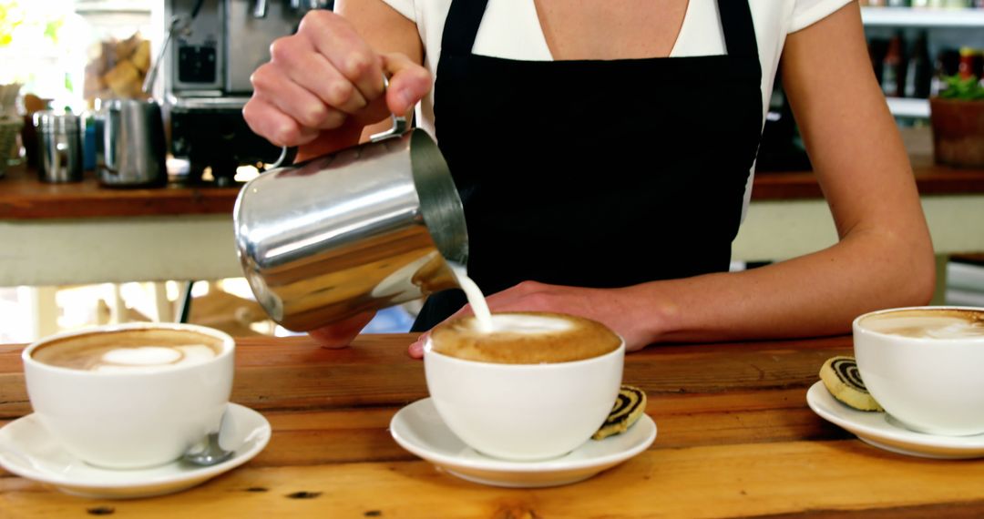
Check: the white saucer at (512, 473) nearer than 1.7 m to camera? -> yes
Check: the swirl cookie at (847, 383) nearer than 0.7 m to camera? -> no
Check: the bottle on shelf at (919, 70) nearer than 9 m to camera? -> yes
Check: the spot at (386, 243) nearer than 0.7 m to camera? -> no
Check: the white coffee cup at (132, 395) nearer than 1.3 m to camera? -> yes
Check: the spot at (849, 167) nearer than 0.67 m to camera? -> no
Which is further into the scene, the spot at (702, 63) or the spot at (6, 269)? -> the spot at (6, 269)
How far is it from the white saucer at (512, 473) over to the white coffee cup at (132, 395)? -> 0.22 m
